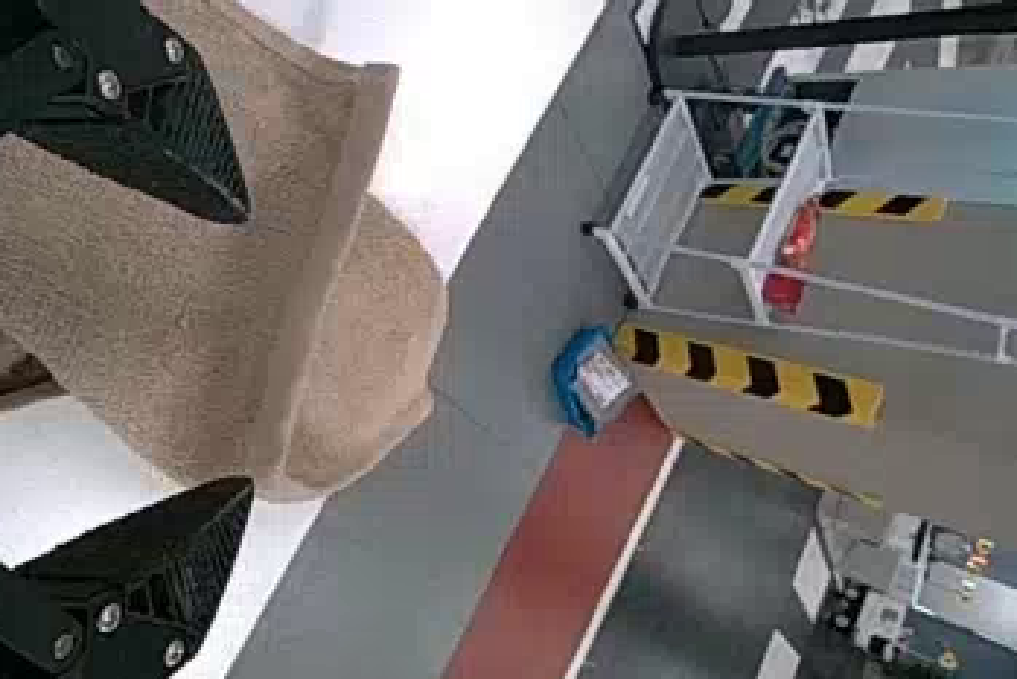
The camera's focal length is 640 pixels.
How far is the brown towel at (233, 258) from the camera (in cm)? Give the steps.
Physical span ≈ 14.9 cm
Endpoints: (89, 403), (390, 102)
Span in pixels = √((390 - 89)² + (403 - 102)²) = 426 px
Depth = focal length · physical span / span in pixels = 640 · 14.9 / 426 = 22.4 cm
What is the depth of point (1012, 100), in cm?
188.0
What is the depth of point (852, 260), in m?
1.834
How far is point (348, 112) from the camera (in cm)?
24.3
